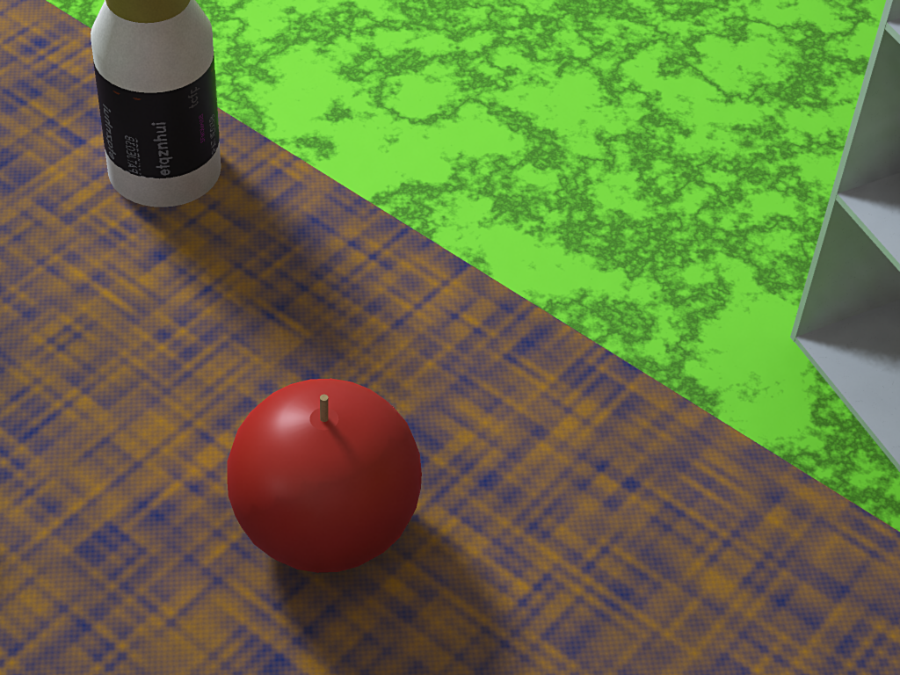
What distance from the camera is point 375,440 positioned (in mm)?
549

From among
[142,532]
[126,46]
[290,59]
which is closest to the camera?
[142,532]

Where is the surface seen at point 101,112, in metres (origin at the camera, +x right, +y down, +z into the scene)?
(-0.129, -0.083, 0.667)

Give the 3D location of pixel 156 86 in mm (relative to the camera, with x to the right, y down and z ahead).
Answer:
(-105, -89, 642)

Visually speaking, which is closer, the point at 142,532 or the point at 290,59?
the point at 142,532

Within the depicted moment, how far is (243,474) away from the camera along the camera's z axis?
1.809 feet

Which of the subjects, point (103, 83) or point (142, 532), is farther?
point (103, 83)

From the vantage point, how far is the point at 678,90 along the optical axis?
79.92 inches

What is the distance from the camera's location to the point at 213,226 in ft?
2.235

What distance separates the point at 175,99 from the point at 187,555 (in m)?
0.170

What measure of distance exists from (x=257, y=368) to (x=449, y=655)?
0.437ft

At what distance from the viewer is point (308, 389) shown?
56.0 centimetres

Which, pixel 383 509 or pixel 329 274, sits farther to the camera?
pixel 329 274

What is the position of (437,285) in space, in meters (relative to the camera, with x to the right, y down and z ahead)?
(-0.005, -0.019, 0.667)

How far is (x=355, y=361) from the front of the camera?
2.100ft

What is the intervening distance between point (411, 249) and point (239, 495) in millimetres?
157

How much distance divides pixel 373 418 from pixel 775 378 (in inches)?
49.02

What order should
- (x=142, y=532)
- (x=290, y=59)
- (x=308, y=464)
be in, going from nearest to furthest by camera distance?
(x=308, y=464)
(x=142, y=532)
(x=290, y=59)

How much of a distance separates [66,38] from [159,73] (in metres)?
0.129

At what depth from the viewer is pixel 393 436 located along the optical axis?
55.5cm

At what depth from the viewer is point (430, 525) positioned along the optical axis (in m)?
0.594

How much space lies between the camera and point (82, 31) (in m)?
0.753

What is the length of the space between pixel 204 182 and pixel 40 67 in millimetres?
102
